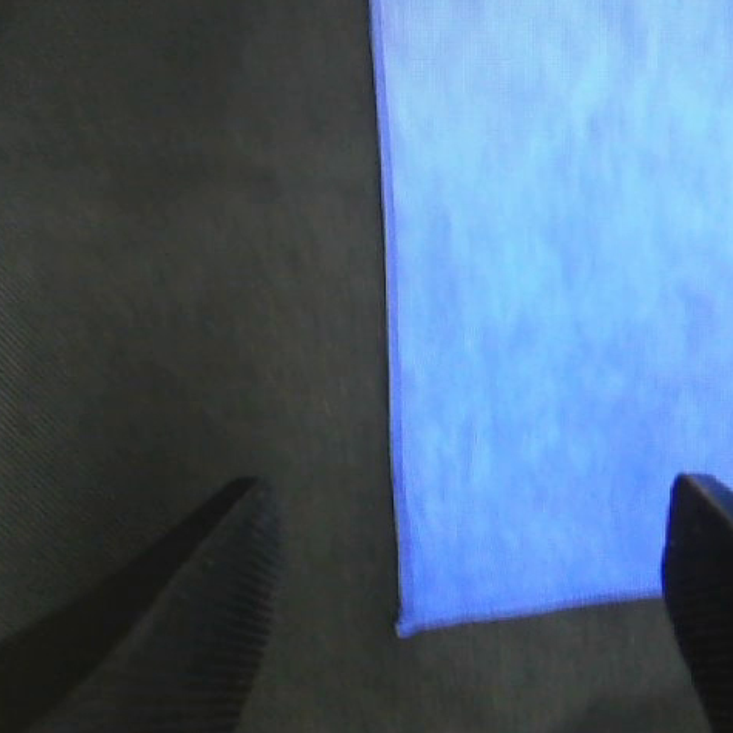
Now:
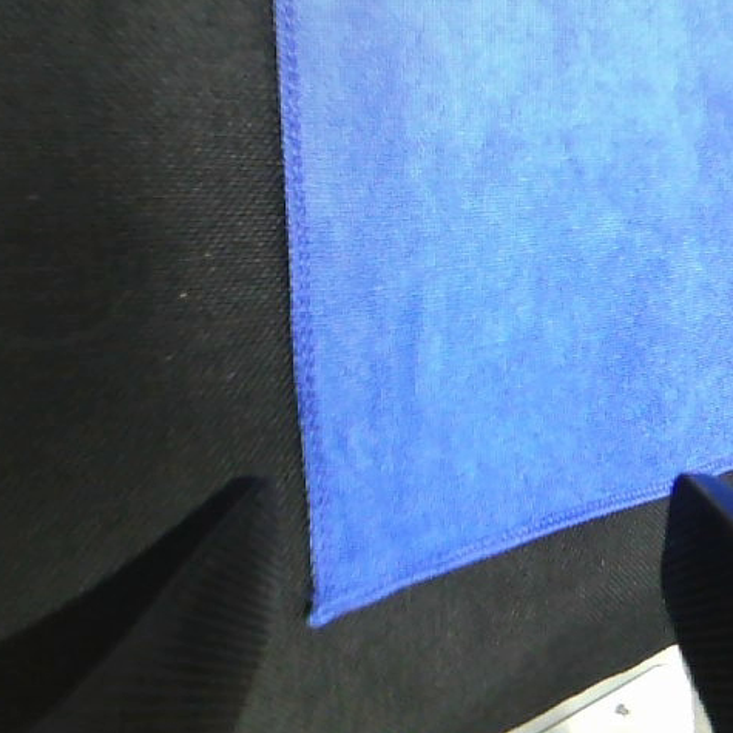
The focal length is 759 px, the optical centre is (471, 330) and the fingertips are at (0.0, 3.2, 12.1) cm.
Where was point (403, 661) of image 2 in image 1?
[467, 681]
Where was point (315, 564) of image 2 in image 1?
[401, 587]
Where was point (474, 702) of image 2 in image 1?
[526, 732]
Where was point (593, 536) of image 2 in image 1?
[623, 615]
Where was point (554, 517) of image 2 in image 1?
[586, 591]
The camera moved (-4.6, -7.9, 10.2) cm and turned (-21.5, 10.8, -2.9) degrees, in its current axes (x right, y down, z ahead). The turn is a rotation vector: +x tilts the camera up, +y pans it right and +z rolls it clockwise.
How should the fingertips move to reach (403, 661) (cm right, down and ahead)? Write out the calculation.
Match in image 1: (467, 681)
Lens distortion: small
Corrected for the turn = (467, 681) rotated by (21.5, -10.8, 2.9) degrees = (318, 373)
Disparity in y = 373 - 661 = -288 px
Pixels from centre = 373 - 330 = 43 px
Depth = (focal length * move down - pixels from centre * move ahead) / disparity = (759 * (-7.9) - 43 * 10.2) / (-288) = (-5996.1 - 438.6) / (-288) = -6434.7 / (-288) = 22.3 cm
Right of the camera = (x - centre x) * depth / focal length = (403 - 471) * 22.3 / 759 = -2.0 cm
Down from the camera = (y - centre y) * depth / focal length = (661 - 330) * 22.3 / 759 = 9.7 cm
From the fingertips = (right, down, depth) - fingertips = (-2.0, 9.7, 22.3) - (0.0, 3.2, 12.1) = (-2.0, 6.5, 10.2) cm
Between the fingers? no
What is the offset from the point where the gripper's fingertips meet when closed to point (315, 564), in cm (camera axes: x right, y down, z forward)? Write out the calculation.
Match in image 1: (401, 587)
Lens distortion: small
Corrected for the turn = (401, 587) rotated by (21.5, -10.8, 2.9) degrees = (253, 289)
Disparity in y = 289 - 564 = -275 px
Pixels from centre = 289 - 330 = -41 px
Depth = (focal length * move down - pixels from centre * move ahead) / disparity = (759 * (-7.9) - (-41) * 10.2) / (-275) = (-5996.1 - (-418.2)) / (-275) = -5577.9 / (-275) = 20.3 cm
Right of the camera = (x - centre x) * depth / focal length = (315 - 471) * 20.3 / 759 = -4.2 cm
Down from the camera = (y - centre y) * depth / focal length = (564 - 330) * 20.3 / 759 = 6.3 cm
From the fingertips = (right, down, depth) - fingertips = (-4.2, 6.3, 20.3) - (0.0, 3.2, 12.1) = (-4.2, 3.1, 8.2) cm
Between the fingers? no
